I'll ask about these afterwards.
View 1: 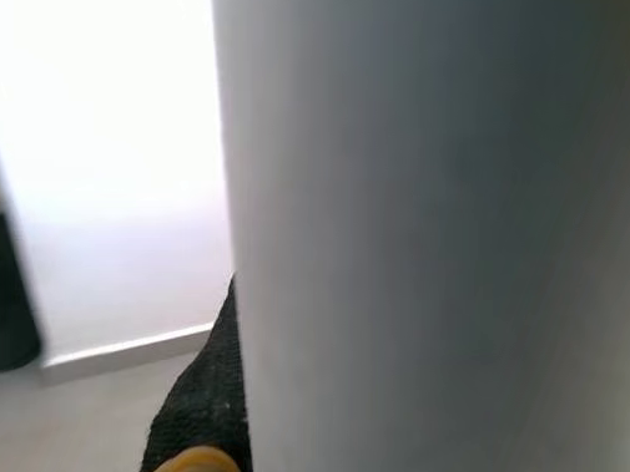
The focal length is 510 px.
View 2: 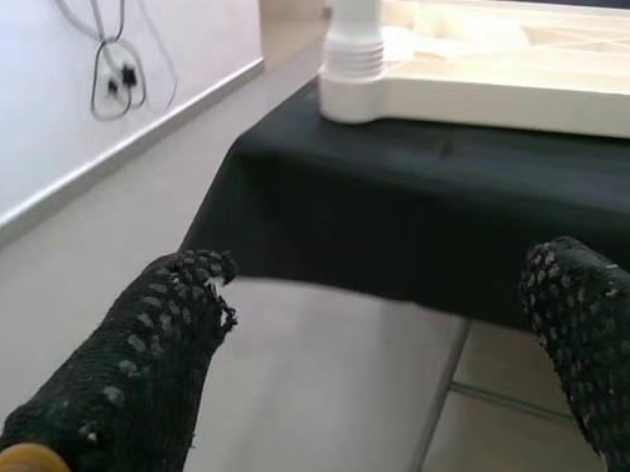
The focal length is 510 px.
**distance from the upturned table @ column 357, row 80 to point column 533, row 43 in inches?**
around 11.0 inches

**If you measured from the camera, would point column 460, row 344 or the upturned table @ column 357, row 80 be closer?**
the upturned table @ column 357, row 80

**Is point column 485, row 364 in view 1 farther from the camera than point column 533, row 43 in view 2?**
nope

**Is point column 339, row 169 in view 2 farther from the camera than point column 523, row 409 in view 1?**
yep

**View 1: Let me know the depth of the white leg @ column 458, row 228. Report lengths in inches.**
around 2.3 inches

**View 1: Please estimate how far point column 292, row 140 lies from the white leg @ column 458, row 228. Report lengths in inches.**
around 0.9 inches

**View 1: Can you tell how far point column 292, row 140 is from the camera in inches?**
around 2.4 inches

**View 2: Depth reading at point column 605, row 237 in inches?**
around 11.6 inches

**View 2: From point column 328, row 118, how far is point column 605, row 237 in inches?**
around 8.3 inches

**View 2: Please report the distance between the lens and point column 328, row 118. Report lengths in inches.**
around 15.3 inches

